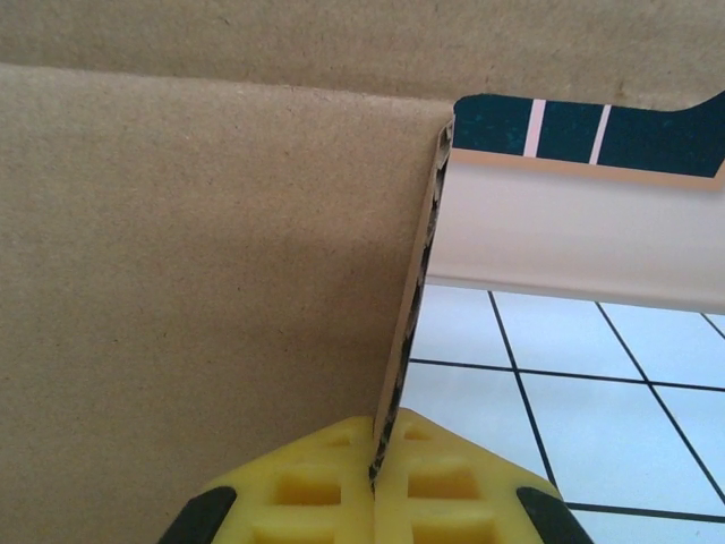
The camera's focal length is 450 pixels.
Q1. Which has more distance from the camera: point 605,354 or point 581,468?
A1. Point 605,354

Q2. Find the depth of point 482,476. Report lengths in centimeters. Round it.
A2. 7 cm

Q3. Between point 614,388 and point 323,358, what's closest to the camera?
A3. Point 323,358

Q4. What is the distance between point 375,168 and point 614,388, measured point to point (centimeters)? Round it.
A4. 31 cm

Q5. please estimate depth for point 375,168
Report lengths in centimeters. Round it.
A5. 9 cm

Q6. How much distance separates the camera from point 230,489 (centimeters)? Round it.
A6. 6 cm

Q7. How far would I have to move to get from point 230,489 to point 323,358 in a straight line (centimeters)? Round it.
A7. 4 cm

